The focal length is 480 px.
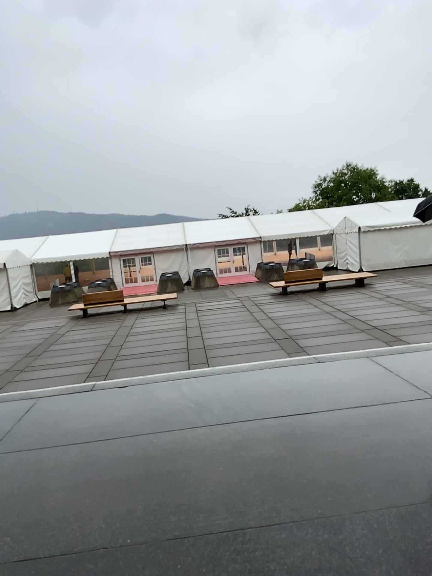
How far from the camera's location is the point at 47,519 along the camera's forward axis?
260cm

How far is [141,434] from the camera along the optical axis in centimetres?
365

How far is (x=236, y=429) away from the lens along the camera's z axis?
3557 mm

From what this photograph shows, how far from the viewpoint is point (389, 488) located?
8.44 ft

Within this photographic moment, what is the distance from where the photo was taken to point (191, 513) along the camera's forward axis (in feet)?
8.33

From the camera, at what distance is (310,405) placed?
3.90m

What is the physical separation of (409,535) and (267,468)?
0.95 meters

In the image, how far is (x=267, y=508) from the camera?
98.6 inches

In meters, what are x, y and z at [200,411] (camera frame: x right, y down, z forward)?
(-0.14, 1.05, 3.99)

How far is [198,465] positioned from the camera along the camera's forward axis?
3062mm

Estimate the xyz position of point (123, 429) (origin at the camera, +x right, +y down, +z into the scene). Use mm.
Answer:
(-733, 1129, 3766)

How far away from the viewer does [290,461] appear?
9.84 ft

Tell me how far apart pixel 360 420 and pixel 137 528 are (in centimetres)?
181

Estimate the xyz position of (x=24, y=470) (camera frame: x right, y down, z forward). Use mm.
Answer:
(-1294, 1239, 3223)
